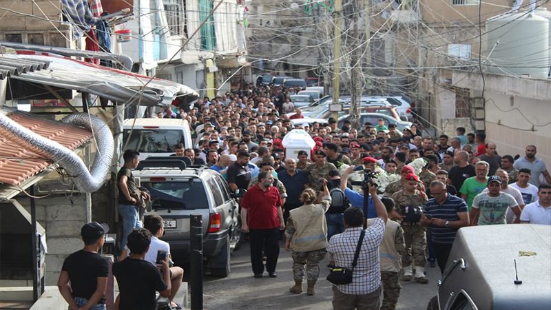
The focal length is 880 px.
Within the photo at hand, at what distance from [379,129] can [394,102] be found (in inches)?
646

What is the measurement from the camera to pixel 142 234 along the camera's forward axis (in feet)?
24.2

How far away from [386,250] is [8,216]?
4.53 m

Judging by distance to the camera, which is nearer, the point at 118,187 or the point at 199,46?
the point at 118,187

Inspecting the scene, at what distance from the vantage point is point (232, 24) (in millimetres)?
48062

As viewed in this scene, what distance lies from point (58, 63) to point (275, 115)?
1876 cm

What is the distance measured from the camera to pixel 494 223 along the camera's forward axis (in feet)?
38.2

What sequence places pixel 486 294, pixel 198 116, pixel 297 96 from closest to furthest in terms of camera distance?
pixel 486 294 < pixel 198 116 < pixel 297 96

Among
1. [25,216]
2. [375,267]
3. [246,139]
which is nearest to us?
[375,267]

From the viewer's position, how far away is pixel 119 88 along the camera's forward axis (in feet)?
34.9

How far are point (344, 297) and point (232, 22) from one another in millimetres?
39305

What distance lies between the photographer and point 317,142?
20.2 metres

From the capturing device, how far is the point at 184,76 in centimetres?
4309

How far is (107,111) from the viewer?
14070 mm

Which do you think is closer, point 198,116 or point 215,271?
point 215,271

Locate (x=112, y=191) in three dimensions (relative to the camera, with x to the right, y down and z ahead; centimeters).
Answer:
(-230, 52, 1237)

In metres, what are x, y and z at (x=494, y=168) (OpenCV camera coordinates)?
(4.03, 0.25, 16.08)

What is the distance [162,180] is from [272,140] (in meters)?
9.19

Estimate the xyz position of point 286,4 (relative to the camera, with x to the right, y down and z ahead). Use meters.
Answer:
(0.62, -8.72, 50.75)

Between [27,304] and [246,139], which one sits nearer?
[27,304]

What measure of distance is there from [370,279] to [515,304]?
3.43 meters

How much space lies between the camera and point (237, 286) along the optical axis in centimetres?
1245

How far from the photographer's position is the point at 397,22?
2966 centimetres
